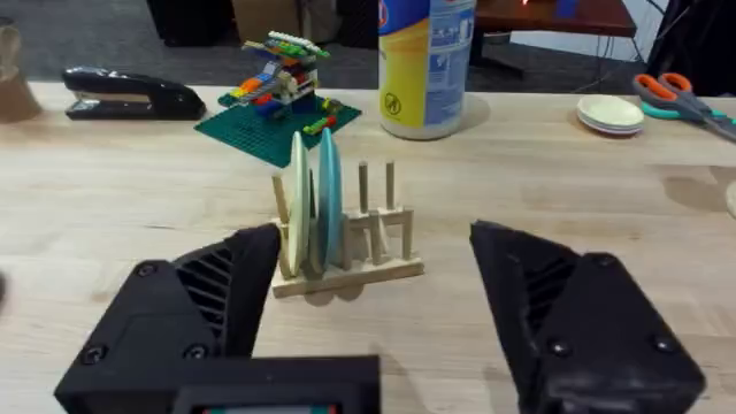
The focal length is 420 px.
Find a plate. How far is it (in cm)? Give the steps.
Position in the image: (612, 110)
Edges: (577, 108), (641, 112)
Size in the image = sqrt((641 - 577)^2 + (112 - 108)^2) = 64 px
True size ≈ 8.0 cm
Distance from the camera = focal length * true size / size in the image = 420 * 8.0 / 64 = 52.5 cm
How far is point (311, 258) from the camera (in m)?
0.333
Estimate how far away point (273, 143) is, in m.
0.523
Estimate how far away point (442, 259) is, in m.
0.379
